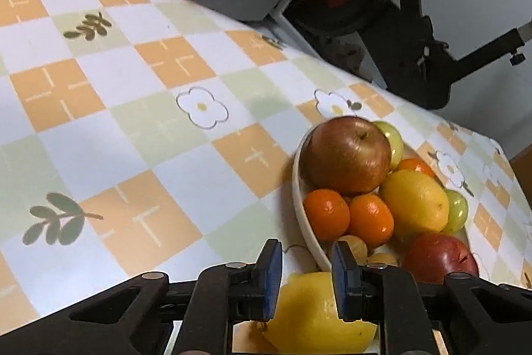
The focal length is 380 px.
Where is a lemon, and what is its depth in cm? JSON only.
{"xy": [418, 202], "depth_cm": 28.2}
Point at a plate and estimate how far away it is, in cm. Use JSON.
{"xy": [300, 186], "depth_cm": 27.9}
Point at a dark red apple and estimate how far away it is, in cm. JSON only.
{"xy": [434, 255], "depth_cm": 25.1}
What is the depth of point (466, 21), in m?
1.30
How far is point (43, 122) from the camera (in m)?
0.20
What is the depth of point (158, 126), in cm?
25.2
